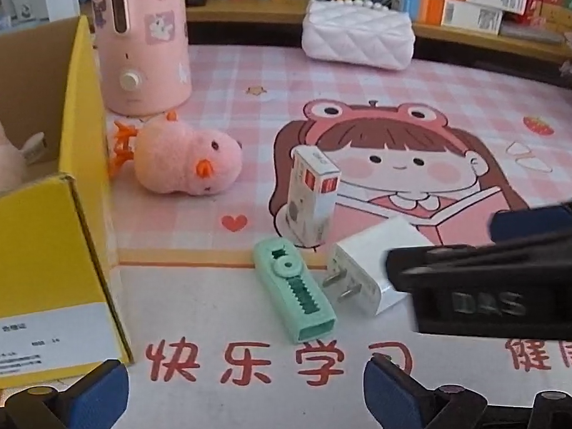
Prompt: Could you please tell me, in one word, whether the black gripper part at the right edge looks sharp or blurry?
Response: Blurry

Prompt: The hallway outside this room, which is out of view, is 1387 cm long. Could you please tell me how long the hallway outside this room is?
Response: The hallway outside this room is 1387 cm long.

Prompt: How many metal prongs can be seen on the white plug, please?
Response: Two prongs

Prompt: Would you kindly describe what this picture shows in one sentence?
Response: A robot gripper's view of a table with a pink cartoon mat, holding a green box cutter, a white plug adapter, a small carton, a pink plush toy, a yellow box and a few other items.

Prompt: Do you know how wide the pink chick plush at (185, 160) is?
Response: About 46 millimeters.

